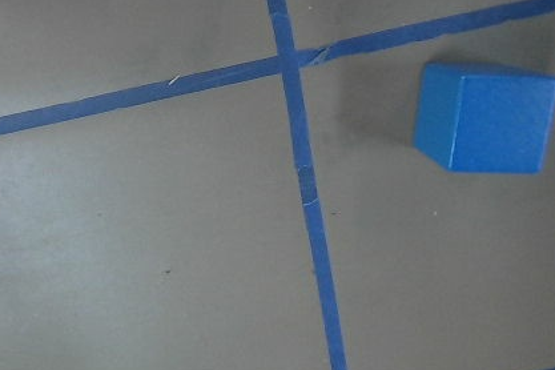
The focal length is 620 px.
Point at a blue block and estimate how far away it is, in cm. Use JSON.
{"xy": [486, 113], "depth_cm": 30.1}
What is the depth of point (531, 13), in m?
0.335
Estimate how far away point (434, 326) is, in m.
0.393
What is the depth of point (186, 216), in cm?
36.6
